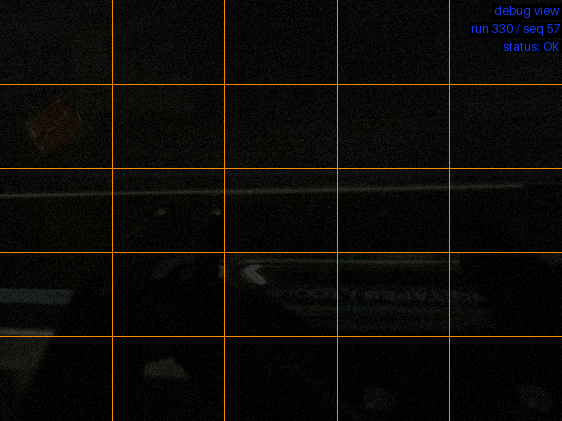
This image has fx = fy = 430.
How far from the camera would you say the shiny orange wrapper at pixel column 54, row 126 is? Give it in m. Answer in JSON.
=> {"value_m": 1.137}
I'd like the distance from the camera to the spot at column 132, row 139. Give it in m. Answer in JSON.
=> {"value_m": 1.125}
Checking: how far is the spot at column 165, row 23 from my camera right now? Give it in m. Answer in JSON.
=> {"value_m": 1.030}
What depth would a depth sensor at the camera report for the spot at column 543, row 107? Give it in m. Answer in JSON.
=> {"value_m": 1.018}
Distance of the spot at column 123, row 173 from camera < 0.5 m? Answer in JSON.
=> {"value": false}
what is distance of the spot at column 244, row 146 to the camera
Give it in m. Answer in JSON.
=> {"value_m": 1.104}
